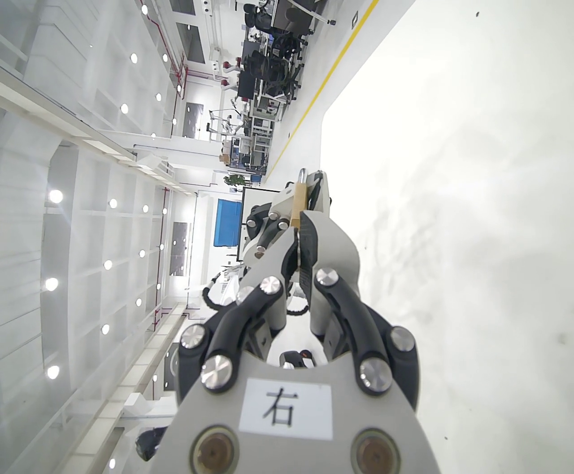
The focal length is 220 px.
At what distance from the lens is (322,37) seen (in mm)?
2670

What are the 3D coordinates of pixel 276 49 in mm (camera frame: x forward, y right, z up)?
(3451, -272, 2927)

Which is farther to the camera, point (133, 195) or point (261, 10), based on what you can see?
point (133, 195)

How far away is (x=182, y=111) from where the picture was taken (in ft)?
18.908

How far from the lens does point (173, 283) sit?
5927 millimetres

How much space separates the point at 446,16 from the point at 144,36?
6.689 m

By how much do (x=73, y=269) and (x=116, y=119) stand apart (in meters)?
2.976

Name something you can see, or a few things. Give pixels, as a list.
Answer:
- thin key [297,246]

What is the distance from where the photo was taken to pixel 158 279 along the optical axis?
228.89 inches

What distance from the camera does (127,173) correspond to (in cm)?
465.8

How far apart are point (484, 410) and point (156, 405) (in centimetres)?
541.3

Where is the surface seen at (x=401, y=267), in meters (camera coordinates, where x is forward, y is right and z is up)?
(0.280, 0.142, -0.054)

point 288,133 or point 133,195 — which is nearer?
point 288,133

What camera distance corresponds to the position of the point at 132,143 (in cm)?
436.5

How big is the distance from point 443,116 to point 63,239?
472.2 cm

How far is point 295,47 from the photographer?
11.407ft

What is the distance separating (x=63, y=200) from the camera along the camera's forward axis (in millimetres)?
3066

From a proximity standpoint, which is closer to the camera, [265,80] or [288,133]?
[265,80]
